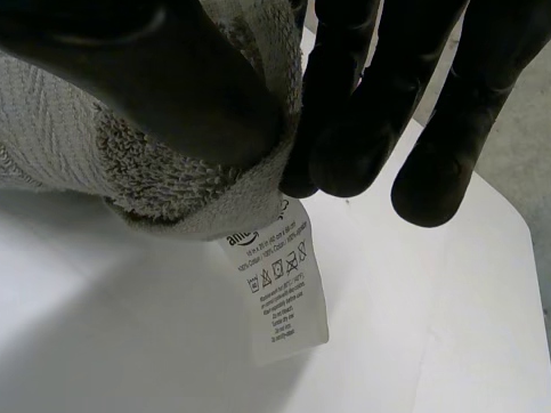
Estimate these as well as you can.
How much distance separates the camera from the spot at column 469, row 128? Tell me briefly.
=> Depth: 11.0 centimetres.
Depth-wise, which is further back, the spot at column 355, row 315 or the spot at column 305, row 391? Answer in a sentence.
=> The spot at column 355, row 315, it's more distant.
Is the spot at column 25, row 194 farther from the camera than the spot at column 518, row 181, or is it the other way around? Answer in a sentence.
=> The spot at column 518, row 181 is further away.
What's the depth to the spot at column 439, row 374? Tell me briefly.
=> Maybe 27.0 centimetres.
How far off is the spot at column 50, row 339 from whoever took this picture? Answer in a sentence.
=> It's about 15.5 centimetres away.
